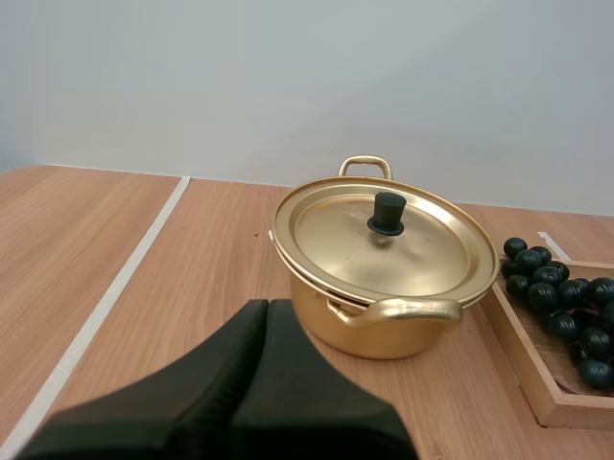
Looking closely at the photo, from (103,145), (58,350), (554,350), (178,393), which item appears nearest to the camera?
(178,393)

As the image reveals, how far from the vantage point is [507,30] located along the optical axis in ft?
1.279

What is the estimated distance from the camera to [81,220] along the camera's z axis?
0.381 meters

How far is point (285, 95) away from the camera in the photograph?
1.410 feet

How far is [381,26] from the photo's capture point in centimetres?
38.9

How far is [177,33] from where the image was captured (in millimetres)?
393

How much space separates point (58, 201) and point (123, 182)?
0.075m

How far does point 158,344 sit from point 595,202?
0.563 metres

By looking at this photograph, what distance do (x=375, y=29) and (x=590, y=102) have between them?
0.268 meters

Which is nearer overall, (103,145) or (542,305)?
(542,305)

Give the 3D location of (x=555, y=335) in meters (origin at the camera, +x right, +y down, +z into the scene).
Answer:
(0.180, 0.080, 0.275)

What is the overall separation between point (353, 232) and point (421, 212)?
8.3cm

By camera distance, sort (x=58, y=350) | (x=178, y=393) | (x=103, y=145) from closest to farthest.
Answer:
(x=178, y=393) < (x=58, y=350) < (x=103, y=145)

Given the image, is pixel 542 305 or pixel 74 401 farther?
pixel 542 305

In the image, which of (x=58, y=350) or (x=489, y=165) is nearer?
(x=58, y=350)

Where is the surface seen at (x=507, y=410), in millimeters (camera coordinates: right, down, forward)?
(131, 123, 249)

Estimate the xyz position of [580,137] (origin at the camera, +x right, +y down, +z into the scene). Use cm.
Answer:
(32.8, -11.3, 45.4)

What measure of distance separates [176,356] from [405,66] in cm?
36.7

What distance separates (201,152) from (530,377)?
41.2 centimetres

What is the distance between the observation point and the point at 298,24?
38.8 centimetres

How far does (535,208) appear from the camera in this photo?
510 millimetres

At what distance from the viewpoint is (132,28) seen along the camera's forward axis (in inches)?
15.39

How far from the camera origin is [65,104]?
0.436 meters
